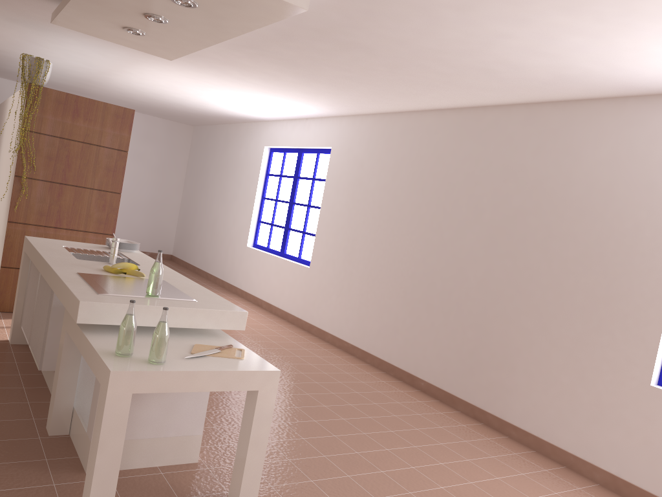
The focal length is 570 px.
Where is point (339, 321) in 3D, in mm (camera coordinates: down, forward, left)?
(786, 6144, -87)

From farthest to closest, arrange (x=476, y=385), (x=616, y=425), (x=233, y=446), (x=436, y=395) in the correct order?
(x=436, y=395) > (x=476, y=385) > (x=616, y=425) > (x=233, y=446)

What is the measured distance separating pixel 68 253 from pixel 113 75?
11.8 ft

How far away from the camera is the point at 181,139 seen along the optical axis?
10.4 metres

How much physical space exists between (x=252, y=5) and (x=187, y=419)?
2139 mm

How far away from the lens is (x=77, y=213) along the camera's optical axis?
5256mm

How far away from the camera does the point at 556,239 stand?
4.12 meters

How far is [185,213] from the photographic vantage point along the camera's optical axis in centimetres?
1034

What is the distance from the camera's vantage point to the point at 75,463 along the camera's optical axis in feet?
8.86

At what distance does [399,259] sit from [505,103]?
1713 mm

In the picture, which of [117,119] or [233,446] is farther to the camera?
[117,119]

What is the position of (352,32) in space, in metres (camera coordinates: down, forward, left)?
(-1.33, 3.55, -0.13)

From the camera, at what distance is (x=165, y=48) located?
4.28m

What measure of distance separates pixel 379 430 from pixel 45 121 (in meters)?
3.83

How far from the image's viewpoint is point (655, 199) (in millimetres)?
3583

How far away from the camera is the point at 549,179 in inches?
166

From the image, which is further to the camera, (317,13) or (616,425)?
(616,425)

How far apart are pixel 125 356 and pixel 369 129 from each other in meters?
4.32

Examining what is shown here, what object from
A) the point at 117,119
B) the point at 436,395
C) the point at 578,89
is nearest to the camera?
the point at 578,89

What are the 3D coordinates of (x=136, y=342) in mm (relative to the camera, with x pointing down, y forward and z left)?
(422, 2591, 878)

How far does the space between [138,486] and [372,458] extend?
4.52 ft

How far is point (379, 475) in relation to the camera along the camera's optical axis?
125 inches
